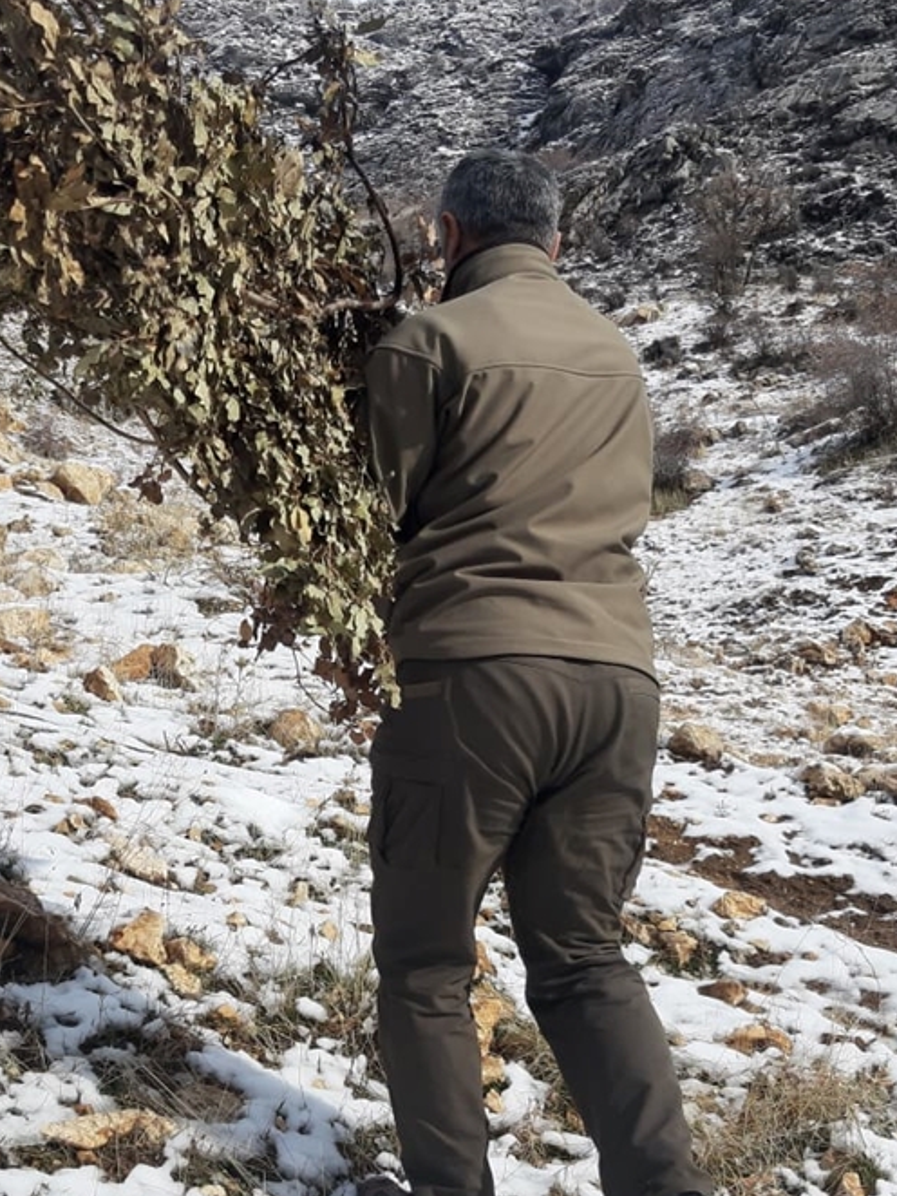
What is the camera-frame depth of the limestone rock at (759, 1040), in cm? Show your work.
Opposite edges: (725, 1040), (793, 1042)
Real span parallel to the image plane ≈ 20.4 cm
Span in the image = √((793 − 725)² + (1042 − 1040)²) = 68 px
Focal length ≈ 1280 px
Depth = focal length × real span / span in the image = 1280 × 20.4 / 68 = 384.0 cm
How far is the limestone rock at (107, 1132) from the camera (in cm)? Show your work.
Opposite edges: (41, 1136), (175, 1126)
Real span parallel to the image plane ≈ 30.1 cm
Span in the image = √((175 − 41)² + (1136 − 1126)²) = 134 px
Depth = focal length × real span / span in the image = 1280 × 30.1 / 134 = 287.5 cm
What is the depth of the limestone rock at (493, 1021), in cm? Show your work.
Opposite edges: (478, 985), (493, 1052)
Real span parallel to the image plane ≈ 20.0 cm
Span in the image = √((493 − 478)² + (1052 − 985)²) = 69 px
Depth = focal length × real span / span in the image = 1280 × 20.0 / 69 = 371.0 cm
